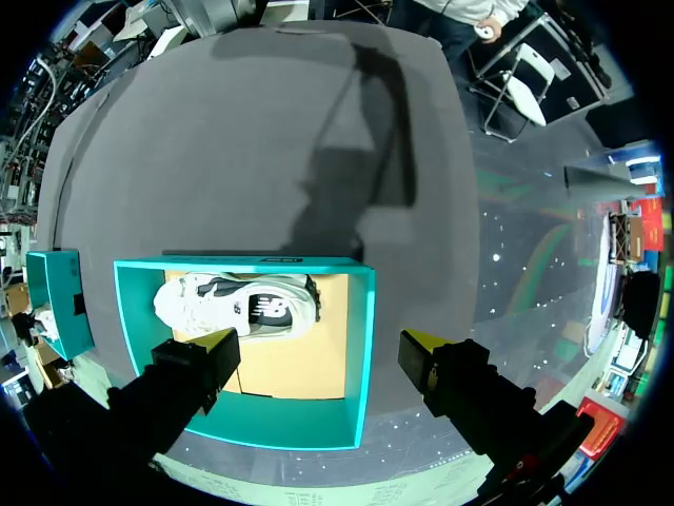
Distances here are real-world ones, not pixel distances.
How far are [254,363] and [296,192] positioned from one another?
0.322m

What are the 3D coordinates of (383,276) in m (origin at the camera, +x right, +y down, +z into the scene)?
(0.096, 0.043, 0.384)

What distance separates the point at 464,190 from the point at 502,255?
1.236m

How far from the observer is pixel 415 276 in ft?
1.274

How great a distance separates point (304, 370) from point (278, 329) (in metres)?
0.137

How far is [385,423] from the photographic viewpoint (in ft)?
3.316

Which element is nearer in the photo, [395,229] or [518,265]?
[395,229]

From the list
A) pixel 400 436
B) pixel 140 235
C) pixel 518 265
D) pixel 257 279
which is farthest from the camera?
pixel 518 265

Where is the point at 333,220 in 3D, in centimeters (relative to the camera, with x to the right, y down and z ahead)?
(0.7, -5.3, 37.4)

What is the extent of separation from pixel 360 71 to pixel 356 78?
28 mm

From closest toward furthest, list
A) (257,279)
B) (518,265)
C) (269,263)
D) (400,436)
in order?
1. (269,263)
2. (257,279)
3. (400,436)
4. (518,265)

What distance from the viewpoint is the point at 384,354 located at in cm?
39.0

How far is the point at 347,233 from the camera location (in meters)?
0.377

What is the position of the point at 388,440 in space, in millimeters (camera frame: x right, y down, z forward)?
(390, 1244, 1047)

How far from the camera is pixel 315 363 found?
0.376 metres

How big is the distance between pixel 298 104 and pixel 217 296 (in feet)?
1.200

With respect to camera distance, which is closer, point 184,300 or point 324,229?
point 184,300

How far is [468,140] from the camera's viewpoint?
38.6 centimetres

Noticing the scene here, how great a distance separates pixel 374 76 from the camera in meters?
0.364

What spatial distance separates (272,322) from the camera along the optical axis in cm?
31.8

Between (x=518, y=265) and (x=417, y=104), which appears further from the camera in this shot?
(x=518, y=265)

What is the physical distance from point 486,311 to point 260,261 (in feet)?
5.026

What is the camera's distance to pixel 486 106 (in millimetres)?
1160
